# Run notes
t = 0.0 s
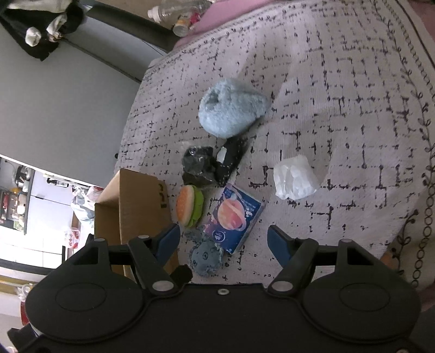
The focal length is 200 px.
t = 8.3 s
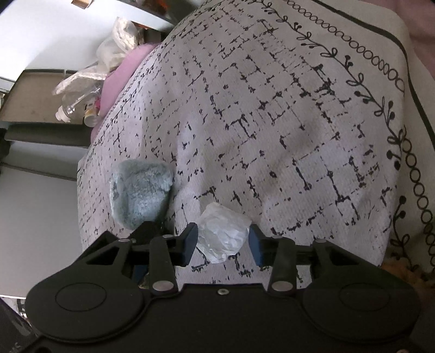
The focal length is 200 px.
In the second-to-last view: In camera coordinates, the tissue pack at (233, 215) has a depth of 9 inches.
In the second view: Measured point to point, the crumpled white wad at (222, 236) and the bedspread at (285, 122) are 4 inches apart.
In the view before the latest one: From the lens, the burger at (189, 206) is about 11 inches away.
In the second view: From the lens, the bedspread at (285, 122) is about 6 inches away.
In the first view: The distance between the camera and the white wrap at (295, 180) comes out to 8 inches.
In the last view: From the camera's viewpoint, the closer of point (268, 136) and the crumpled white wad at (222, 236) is the crumpled white wad at (222, 236).
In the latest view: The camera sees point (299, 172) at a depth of 6 inches.
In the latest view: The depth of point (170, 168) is 9 inches.
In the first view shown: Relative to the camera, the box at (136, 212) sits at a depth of 11 inches.
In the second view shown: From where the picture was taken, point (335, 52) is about 5 inches away.
